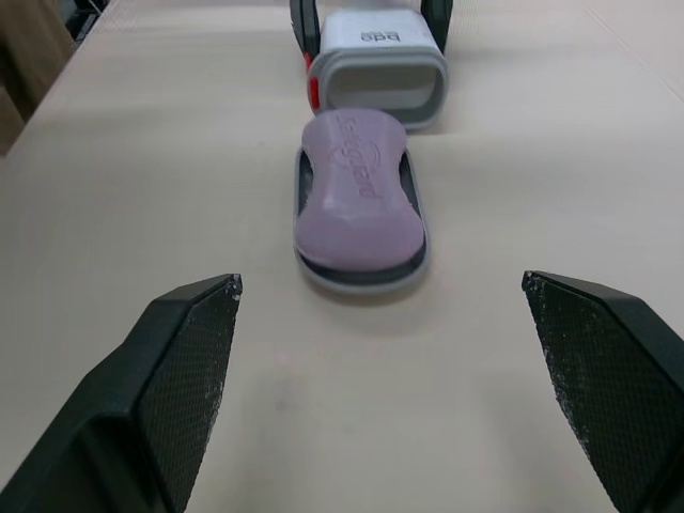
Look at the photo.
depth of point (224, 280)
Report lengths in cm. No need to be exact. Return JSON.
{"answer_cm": 9}
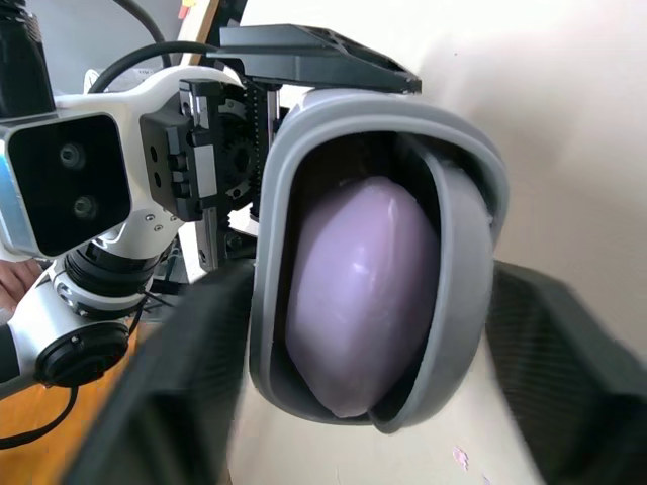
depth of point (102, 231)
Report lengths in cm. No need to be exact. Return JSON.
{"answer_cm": 14}
